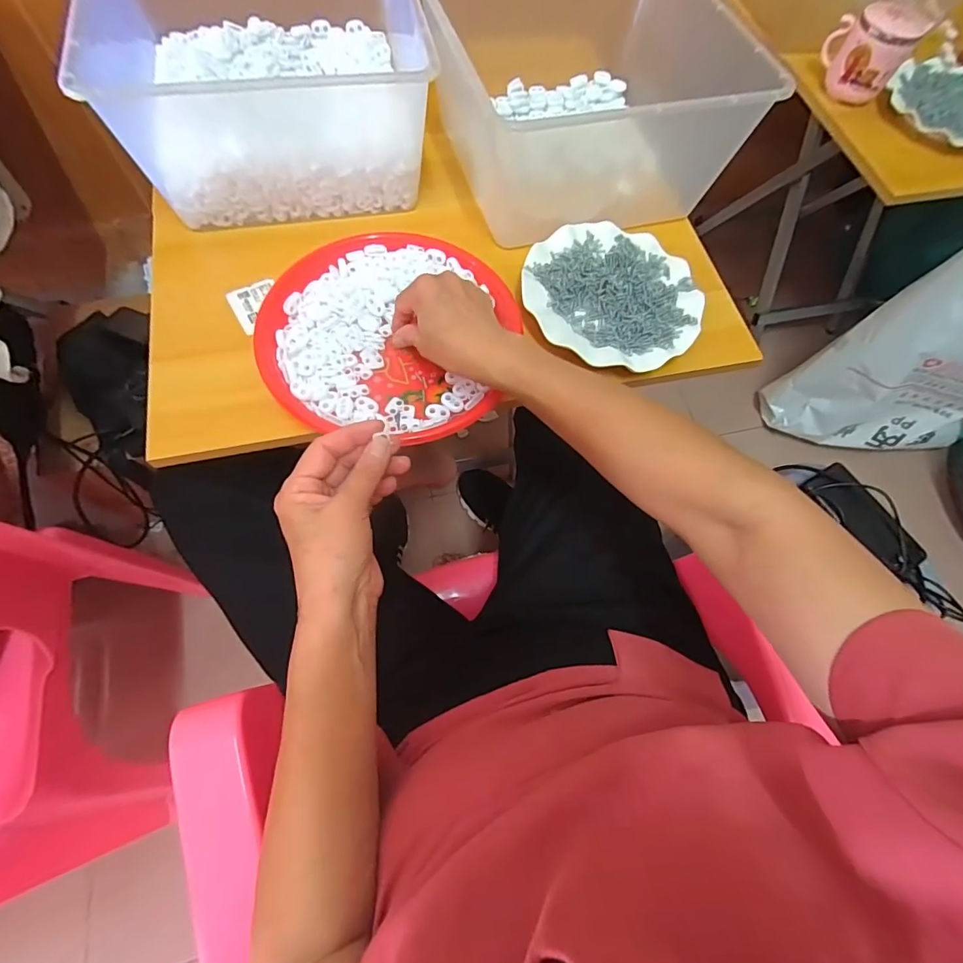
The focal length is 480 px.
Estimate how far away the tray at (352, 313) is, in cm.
45.5
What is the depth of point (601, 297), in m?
0.485
